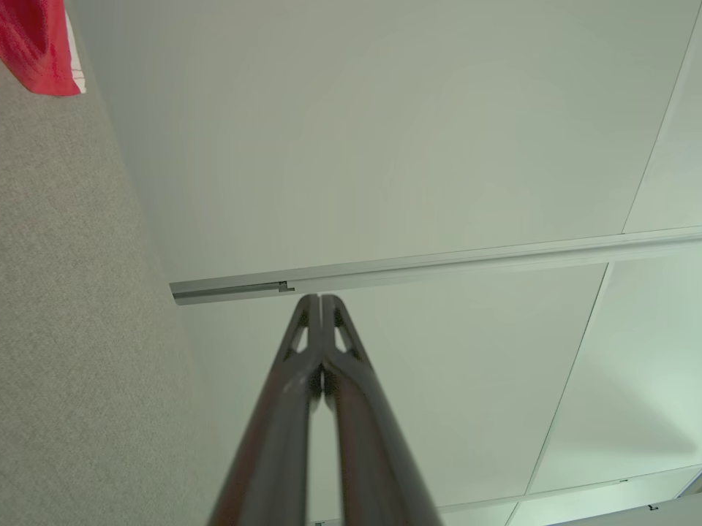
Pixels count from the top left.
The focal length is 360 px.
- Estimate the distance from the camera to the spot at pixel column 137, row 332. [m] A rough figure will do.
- 0.31 m
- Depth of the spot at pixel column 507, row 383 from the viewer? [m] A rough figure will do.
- 1.04 m
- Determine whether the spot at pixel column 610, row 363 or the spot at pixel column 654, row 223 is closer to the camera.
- the spot at pixel column 654, row 223
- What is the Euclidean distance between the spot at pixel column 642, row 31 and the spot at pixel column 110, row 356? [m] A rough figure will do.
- 0.90 m
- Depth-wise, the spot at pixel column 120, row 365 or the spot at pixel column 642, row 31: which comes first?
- the spot at pixel column 120, row 365
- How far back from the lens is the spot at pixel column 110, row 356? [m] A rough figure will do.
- 0.26 m
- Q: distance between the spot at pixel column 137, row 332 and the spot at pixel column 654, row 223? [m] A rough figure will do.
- 1.02 m
